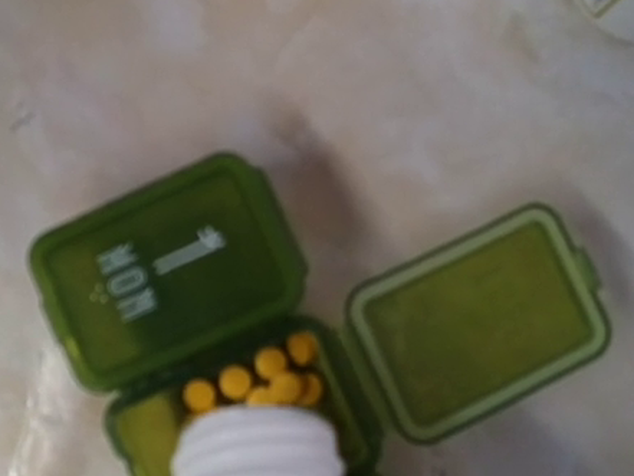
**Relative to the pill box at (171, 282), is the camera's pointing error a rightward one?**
yes

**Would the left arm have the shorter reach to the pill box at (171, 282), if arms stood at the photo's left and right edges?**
yes

